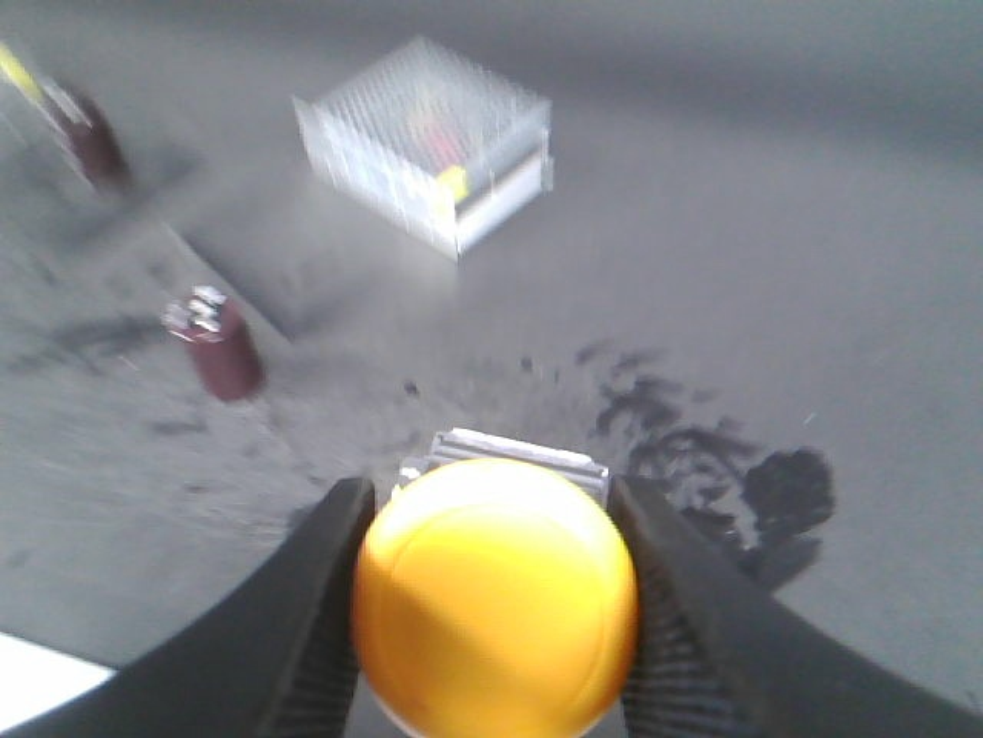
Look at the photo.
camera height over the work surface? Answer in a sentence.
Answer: The lens's height over the work surface is 312mm.
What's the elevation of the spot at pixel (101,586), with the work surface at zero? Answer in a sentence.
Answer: The spot at pixel (101,586) is 0mm above the work surface.
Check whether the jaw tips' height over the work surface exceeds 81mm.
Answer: Yes
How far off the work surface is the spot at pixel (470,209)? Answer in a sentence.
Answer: The spot at pixel (470,209) is 21mm above the work surface.
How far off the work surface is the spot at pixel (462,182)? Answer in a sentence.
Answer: Measured up from the work surface, the spot at pixel (462,182) is at 40mm.
